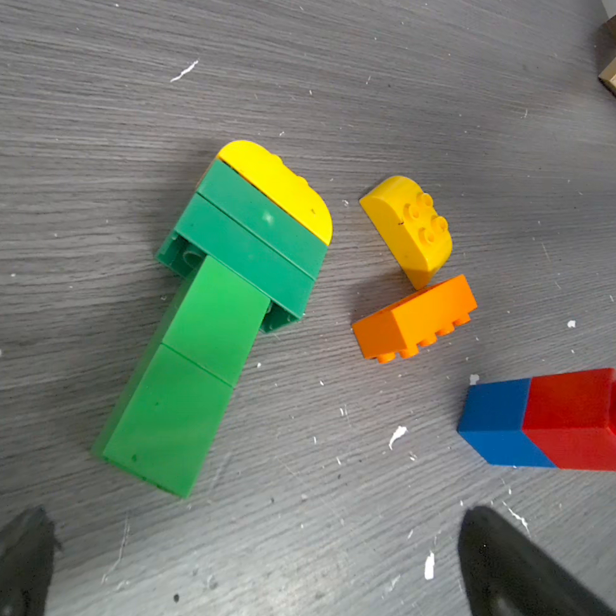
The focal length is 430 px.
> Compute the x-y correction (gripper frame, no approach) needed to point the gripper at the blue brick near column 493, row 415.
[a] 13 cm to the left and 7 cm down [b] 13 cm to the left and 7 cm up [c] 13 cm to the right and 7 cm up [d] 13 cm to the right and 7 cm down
[d]
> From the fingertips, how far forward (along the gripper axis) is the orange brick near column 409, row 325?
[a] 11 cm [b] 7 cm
[a]
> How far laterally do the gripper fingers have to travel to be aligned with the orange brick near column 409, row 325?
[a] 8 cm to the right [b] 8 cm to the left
[a]
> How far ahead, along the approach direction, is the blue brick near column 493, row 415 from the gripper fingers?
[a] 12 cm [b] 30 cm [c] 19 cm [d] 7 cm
[a]
